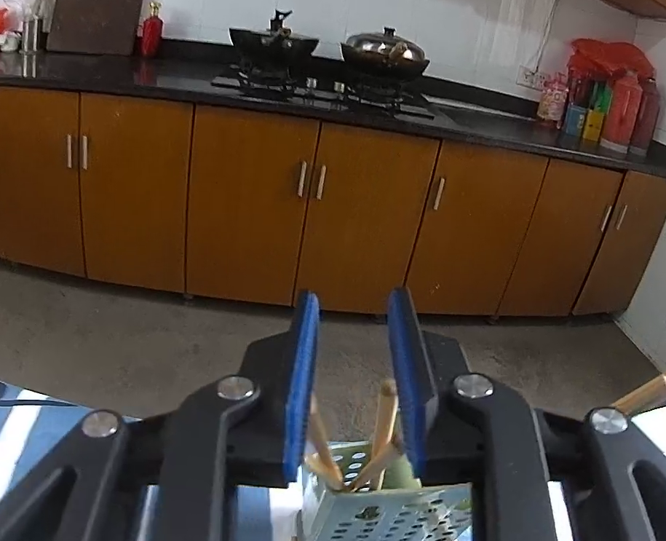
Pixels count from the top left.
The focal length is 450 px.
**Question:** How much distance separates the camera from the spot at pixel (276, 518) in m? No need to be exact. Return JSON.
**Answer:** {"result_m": 0.3}

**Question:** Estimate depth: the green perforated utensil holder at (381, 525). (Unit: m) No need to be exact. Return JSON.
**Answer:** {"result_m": 0.3}

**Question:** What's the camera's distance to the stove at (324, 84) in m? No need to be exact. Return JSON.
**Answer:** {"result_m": 1.4}

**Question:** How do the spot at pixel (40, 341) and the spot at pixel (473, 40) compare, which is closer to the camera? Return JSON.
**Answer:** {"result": "spot at pixel (40, 341)"}

